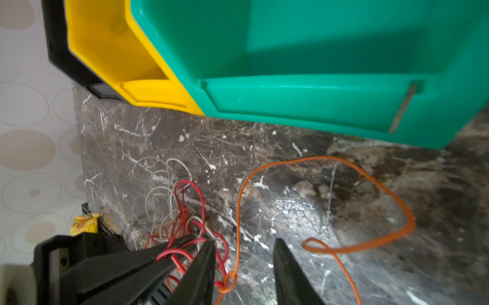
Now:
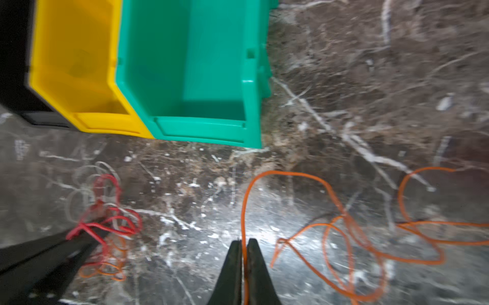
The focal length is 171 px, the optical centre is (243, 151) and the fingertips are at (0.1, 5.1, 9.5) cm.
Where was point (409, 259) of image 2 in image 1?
out of view
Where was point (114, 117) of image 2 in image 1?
[157, 85]
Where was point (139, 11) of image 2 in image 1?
out of view
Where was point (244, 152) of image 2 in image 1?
[359, 144]
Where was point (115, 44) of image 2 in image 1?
out of view
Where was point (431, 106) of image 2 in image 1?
out of view
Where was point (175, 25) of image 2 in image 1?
out of view
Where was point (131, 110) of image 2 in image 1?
[168, 69]
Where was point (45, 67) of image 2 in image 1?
[80, 22]
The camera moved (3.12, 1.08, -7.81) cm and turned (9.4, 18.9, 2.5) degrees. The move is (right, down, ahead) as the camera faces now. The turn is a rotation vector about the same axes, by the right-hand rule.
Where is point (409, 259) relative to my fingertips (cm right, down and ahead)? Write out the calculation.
In image 1: out of view, so can't triangulate
Depth by eye ≈ 14.9 cm
Right of the camera ≈ 14.5 cm
Down from the camera ≈ 8.8 cm
From the fingertips = (right, down, depth) - fingertips = (14.5, 8.8, 14.9) - (0.1, 5.1, 9.5) = (14.4, 3.7, 5.4) cm
Would the fingertips close on that exact spot? no
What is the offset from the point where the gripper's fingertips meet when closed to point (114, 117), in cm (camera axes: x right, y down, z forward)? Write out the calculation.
In image 1: (157, 85)
Lens distortion: small
Corrected for the turn = (157, 85) rotated by (-9.4, -18.9, -2.5) degrees = (73, 109)
Shift in x = 73 - 114 = -41 px
Pixels from centre = 73 - 243 = -170 px
Depth = (focal length × move right - pixels from centre × move ahead) / shift = (171 × 3.12 - (-170) × (-7.81)) / (-41) = (533.52 - 1327.7) / (-41) = -794.18 / (-41) = 19.4 cm
Right of the camera ≈ -14.6 cm
Down from the camera ≈ -3.6 cm
From the fingertips = (right, down, depth) - fingertips = (-14.6, -3.6, 19.4) - (0.1, 5.1, 9.5) = (-14.7, -8.7, 9.9) cm
Would the fingertips close on that exact spot? no
